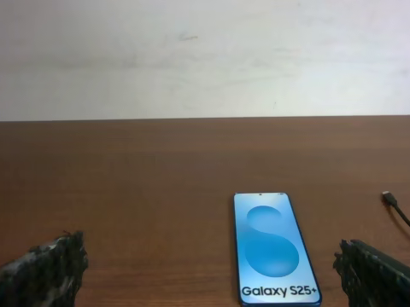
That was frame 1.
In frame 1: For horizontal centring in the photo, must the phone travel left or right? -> left
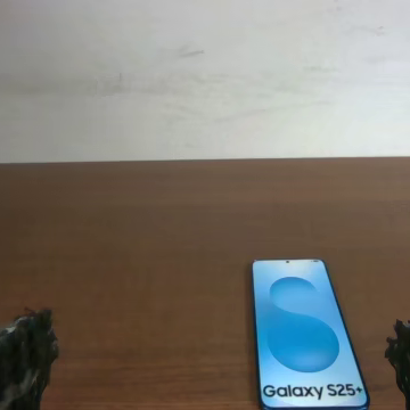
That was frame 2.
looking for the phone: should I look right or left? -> right
